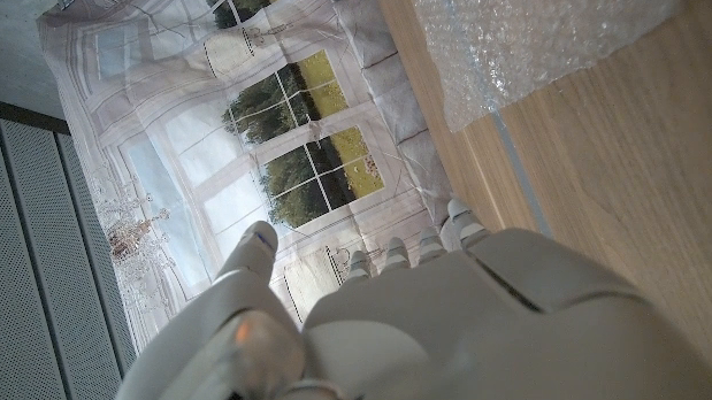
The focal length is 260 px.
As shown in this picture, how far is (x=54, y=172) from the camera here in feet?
3.90

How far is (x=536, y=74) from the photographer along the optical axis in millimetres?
218

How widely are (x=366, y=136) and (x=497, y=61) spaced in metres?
0.33

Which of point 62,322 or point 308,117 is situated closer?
point 308,117

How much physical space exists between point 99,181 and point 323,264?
0.62 metres

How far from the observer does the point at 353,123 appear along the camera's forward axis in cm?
58.1

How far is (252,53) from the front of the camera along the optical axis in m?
0.63

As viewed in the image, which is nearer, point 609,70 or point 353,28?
point 609,70

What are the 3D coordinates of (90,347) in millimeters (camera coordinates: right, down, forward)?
(-1130, 579, 1055)

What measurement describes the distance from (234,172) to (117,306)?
3.992 feet

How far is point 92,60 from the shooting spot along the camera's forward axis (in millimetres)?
664

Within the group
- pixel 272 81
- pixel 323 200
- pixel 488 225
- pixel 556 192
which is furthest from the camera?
pixel 272 81

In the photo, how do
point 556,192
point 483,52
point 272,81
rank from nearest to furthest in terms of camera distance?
point 556,192
point 483,52
point 272,81

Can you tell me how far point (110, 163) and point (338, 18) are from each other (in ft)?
2.14

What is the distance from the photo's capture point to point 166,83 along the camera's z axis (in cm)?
62.2

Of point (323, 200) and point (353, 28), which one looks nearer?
point (323, 200)

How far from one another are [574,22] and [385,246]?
1.354ft

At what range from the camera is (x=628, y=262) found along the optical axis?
0.657 ft

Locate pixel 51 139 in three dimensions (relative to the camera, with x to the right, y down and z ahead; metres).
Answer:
(-1.479, -0.267, 1.228)

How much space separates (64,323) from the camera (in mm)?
1015

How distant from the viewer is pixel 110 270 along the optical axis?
4.099ft

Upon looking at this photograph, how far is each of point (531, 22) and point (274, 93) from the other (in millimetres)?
520

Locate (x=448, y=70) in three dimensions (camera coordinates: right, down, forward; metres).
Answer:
(0.131, -0.169, 0.373)
